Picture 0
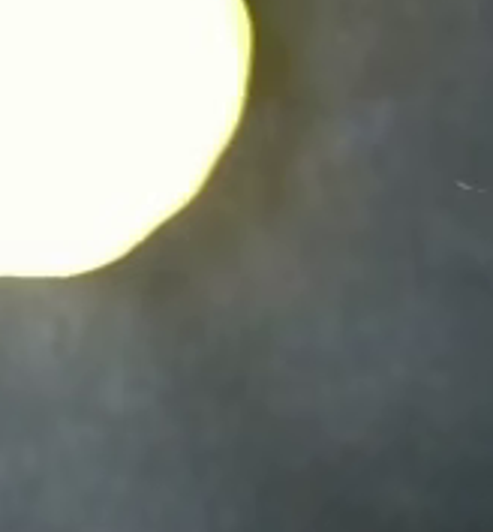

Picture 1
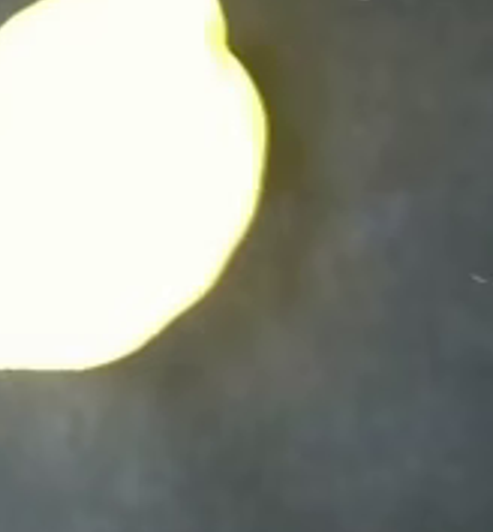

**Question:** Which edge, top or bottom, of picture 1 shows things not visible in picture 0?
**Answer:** Top.

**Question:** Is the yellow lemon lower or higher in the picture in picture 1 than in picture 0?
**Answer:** Lower.

